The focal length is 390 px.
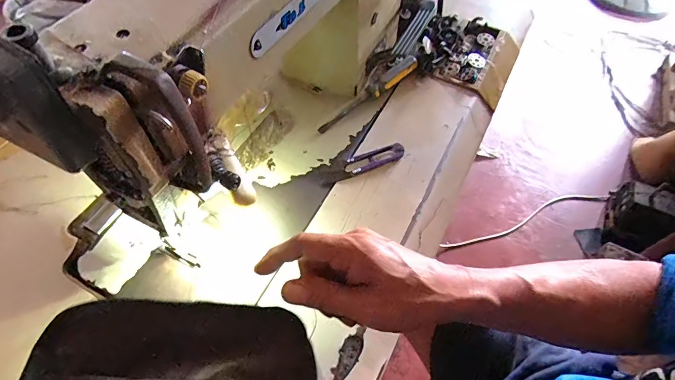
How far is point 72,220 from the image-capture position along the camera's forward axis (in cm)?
39.5

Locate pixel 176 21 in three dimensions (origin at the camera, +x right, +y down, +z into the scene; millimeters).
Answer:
(-94, -99, 228)

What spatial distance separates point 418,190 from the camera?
1.420 feet

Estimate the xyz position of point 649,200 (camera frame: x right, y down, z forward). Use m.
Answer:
(0.926, 0.032, 1.155)

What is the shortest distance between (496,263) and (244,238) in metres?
1.055

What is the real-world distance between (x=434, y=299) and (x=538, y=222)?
117.2 cm

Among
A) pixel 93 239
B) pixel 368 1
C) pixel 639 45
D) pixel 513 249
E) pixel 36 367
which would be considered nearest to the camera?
pixel 36 367

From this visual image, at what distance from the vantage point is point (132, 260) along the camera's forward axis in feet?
1.235

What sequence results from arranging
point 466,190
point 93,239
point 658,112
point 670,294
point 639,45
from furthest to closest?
1. point 639,45
2. point 658,112
3. point 466,190
4. point 93,239
5. point 670,294

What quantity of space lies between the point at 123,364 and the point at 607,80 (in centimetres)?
216.8

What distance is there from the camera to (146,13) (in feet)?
0.749

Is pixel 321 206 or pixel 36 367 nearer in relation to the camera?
pixel 36 367

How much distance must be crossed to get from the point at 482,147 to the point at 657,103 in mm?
896

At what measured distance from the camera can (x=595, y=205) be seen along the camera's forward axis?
1.344m

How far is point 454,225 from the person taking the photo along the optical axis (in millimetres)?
1267

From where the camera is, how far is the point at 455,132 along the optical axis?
47.8 cm

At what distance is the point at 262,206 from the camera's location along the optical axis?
1.346 ft

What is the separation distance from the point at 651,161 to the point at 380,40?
130.9 centimetres

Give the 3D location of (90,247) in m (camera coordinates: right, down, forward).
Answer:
(-0.241, 0.056, 0.382)

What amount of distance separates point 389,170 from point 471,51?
0.240m

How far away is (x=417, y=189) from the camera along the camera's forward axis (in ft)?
1.421

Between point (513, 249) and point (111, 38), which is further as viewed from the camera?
point (513, 249)

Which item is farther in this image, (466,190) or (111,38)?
(466,190)
